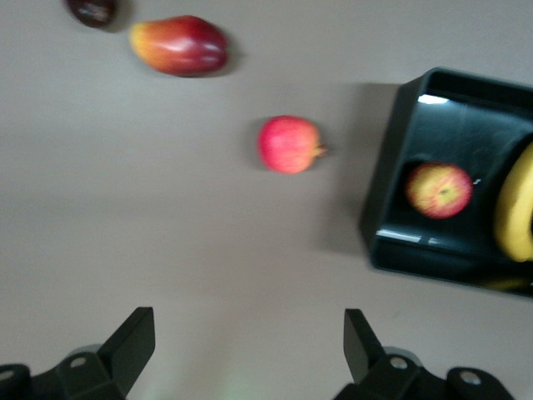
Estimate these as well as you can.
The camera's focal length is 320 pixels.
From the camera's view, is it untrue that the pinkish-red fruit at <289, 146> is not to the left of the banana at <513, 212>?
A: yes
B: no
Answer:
A
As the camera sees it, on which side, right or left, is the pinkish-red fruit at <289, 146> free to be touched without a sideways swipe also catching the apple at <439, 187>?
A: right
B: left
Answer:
B
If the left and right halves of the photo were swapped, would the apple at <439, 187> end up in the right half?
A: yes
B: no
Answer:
B
